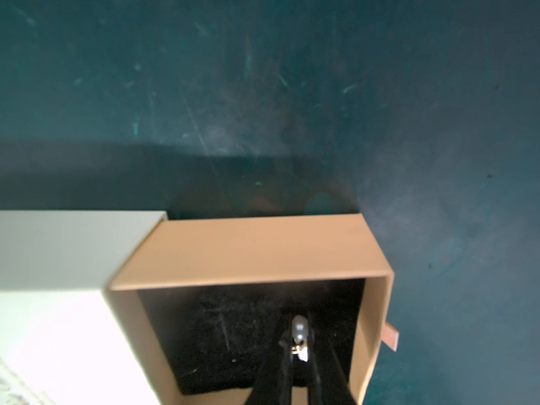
Going straight from the spot at x=249, y=352 to the open drawer at pixel x=246, y=252 covers 5.6 centimeters.
Along the camera's viewing axis, the open drawer at pixel x=246, y=252 is 7.4 centimeters out.
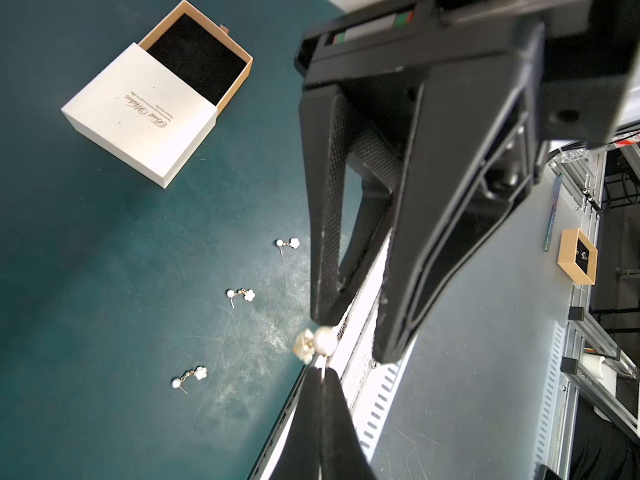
Going straight from the spot at x=557, y=442 to the spot at x=16, y=80 covers 91.8 centimeters.
Along the camera's viewing axis, the box at pixel x=141, y=112 is 25.1 centimeters out.
